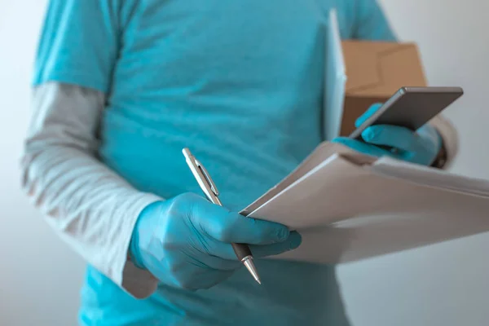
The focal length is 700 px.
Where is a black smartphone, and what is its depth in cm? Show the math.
Location: (411, 107)
Endpoints: (349, 136), (462, 90)
Size in the image = √((462 − 349)² + (136 − 90)²) = 122 px
Actual size ≈ 12.4 cm
Depth = focal length × actual size ÷ size in the image = 700 × 12.4 ÷ 122 = 71.1 cm
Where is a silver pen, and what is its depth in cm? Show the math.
Location: (214, 199)
Endpoints: (185, 148), (260, 284)
Size in the image = √((260 − 185)² + (284 − 148)²) = 155 px
Actual size ≈ 15.0 cm
Depth = focal length × actual size ÷ size in the image = 700 × 15.0 ÷ 155 = 67.7 cm
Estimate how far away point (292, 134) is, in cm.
89.8
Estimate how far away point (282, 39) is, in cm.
91.7
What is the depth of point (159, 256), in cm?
71.5
